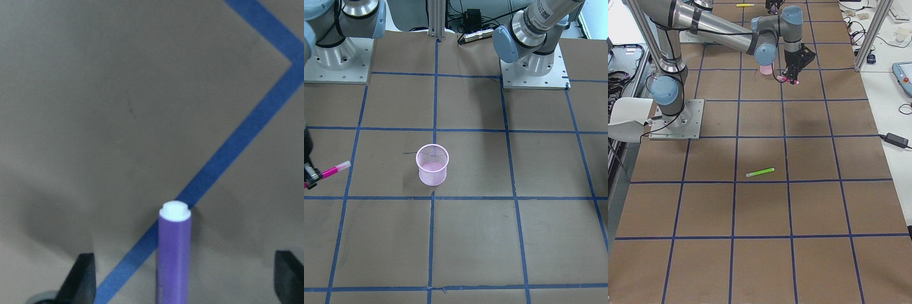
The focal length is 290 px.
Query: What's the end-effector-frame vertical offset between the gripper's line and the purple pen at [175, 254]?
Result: 10 millimetres up.
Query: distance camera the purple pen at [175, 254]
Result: 143 millimetres.
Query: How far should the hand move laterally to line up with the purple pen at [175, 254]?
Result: 5 millimetres left.
